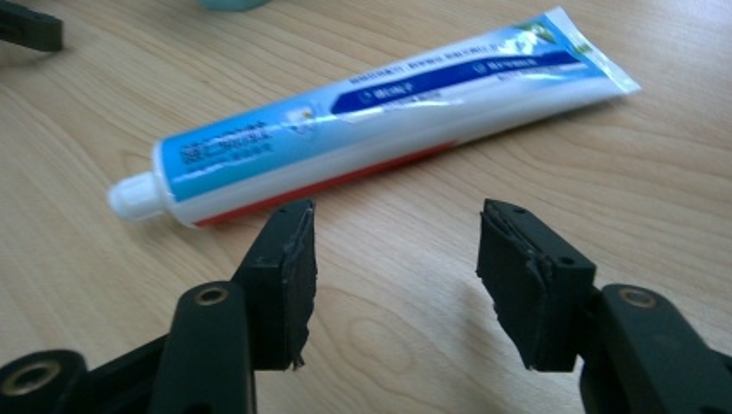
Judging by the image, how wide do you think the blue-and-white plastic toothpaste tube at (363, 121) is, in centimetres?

About 3.6 centimetres.

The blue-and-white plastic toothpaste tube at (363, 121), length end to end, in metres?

About 0.214 metres.

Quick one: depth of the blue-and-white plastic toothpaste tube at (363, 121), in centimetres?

About 13.9 centimetres.

